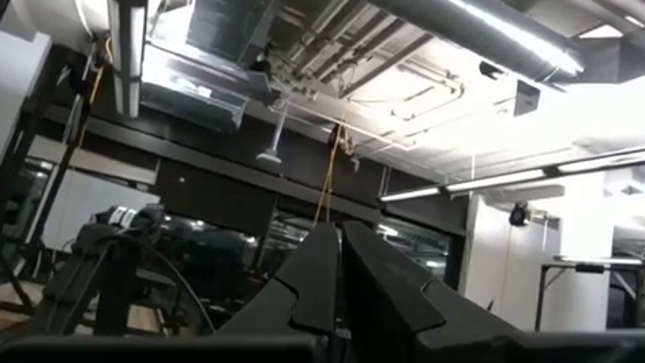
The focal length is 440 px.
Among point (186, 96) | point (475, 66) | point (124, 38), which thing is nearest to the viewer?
point (124, 38)

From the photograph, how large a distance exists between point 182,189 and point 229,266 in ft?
3.127

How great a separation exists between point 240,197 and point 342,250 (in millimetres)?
4748

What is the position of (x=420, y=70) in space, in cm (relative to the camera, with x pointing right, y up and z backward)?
(74.6, 85.1, -337.6)

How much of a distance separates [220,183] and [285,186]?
71.5 centimetres

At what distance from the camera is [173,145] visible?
181.75 inches

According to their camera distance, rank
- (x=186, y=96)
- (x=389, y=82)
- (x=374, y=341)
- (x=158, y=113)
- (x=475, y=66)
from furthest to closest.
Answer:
1. (x=158, y=113)
2. (x=186, y=96)
3. (x=389, y=82)
4. (x=475, y=66)
5. (x=374, y=341)

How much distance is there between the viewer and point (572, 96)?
264.5 centimetres

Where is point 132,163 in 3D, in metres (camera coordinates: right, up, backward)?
(-1.967, 0.192, -4.480)

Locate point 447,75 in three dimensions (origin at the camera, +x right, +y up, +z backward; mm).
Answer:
(946, 802, -3352)

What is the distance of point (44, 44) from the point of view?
3609 millimetres

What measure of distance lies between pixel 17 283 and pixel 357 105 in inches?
115.45

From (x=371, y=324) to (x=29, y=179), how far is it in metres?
4.788

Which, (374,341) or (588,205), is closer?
(374,341)

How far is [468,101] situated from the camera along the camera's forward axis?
3576 mm

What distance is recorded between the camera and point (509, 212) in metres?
5.060

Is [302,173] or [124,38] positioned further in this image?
[302,173]

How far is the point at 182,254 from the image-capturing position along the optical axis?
4.438 m

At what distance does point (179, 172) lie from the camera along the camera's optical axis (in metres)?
4.594

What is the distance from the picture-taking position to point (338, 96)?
12.931 feet

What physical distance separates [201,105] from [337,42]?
5.581 feet

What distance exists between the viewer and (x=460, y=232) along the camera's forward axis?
17.490ft

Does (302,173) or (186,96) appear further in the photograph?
(302,173)
